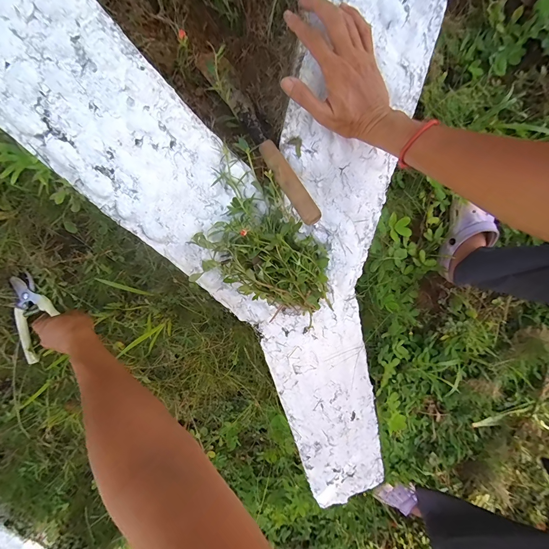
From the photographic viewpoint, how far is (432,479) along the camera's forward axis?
35.81 inches

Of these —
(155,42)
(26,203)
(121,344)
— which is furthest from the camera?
(121,344)

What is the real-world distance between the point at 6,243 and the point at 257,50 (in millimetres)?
500

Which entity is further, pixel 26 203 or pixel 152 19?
pixel 26 203

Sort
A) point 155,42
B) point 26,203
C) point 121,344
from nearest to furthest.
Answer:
1. point 155,42
2. point 26,203
3. point 121,344

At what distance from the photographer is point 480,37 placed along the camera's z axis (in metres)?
0.571

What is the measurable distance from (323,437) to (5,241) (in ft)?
2.244

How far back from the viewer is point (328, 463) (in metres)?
0.669

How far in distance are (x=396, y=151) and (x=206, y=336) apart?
1.406 feet

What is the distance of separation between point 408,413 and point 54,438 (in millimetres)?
826

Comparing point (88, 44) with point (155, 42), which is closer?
point (88, 44)

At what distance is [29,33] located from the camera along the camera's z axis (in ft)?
0.982

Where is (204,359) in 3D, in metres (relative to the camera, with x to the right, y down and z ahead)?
(-0.138, 0.168, 0.600)

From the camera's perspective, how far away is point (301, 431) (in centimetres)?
61.5

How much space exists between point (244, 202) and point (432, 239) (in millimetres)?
476

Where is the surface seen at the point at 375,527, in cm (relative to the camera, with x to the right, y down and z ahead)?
(32.6, 81.4, 97.9)

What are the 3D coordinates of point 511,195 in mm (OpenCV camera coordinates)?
(201, -67, 259)

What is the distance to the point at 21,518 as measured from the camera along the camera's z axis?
615mm

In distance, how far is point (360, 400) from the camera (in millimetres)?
606

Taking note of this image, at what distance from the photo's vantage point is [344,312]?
0.505m

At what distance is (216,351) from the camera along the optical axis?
1.923ft

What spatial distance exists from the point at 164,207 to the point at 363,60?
0.934 feet
